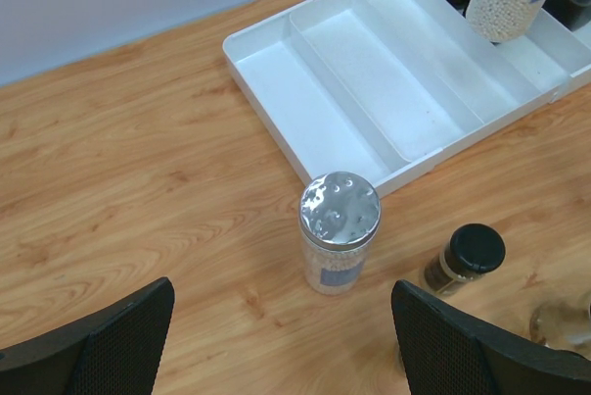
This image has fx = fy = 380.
<question>How far must you still advance to be level with the white divided tray located at x=374, y=88? Roughly is fine. Spell it out.</question>
<answer>thirty-seven centimetres</answer>
<question>How far to the left or right of where the gripper is pointing is the white divided tray located at x=374, y=88? Roughly is fine. Spell it out.</question>
<answer>eleven centimetres right</answer>
<question>How far in front of the end effector tip, along its axis, is the medium black-lidded jar located at x=475, y=252? Roughly is fine. Spell it out.</question>
<answer>ten centimetres</answer>
<question>How far sideways must you move the gripper to be aligned with the medium black-lidded jar located at x=475, y=252? Roughly is fine. Spell it out.</question>
<answer>fifteen centimetres right</answer>
<question>Are my finger tips less than 30 centimetres off from the grey-lidded jar located at x=340, y=203?</question>
<answer>yep</answer>
